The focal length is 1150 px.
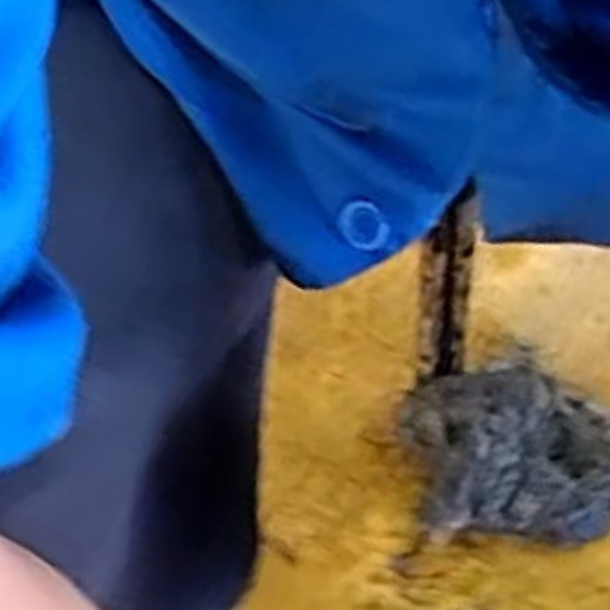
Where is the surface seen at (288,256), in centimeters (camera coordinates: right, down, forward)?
(-0.7, -2.0, 46.3)

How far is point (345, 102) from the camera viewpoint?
0.400 metres

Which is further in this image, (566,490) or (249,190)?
(566,490)

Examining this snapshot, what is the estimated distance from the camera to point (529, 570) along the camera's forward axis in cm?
82.3

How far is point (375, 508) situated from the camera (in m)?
0.834

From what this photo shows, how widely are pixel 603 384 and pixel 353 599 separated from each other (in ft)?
0.821

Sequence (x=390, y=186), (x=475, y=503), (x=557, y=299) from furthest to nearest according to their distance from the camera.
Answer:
(x=557, y=299) > (x=475, y=503) > (x=390, y=186)

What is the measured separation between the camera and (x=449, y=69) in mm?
414

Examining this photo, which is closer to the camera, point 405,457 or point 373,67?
point 373,67

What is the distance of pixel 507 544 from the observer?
82.9 cm

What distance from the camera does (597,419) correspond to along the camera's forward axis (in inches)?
33.13

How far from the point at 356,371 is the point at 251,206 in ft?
1.451

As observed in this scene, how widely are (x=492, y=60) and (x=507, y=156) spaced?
0.051 metres

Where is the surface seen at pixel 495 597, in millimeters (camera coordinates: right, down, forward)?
(135, 206, 810)

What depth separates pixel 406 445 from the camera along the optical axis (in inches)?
33.32

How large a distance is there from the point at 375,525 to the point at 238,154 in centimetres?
44.8

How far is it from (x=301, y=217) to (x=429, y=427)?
40.0 cm

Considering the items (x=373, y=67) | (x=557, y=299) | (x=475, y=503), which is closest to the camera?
(x=373, y=67)

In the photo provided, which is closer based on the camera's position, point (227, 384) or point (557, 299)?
point (227, 384)

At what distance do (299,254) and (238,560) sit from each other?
0.122 metres

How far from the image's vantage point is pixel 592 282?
89.9cm

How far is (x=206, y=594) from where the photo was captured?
386 mm

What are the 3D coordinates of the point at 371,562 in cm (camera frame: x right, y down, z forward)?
(4.8, 18.2, 81.9)
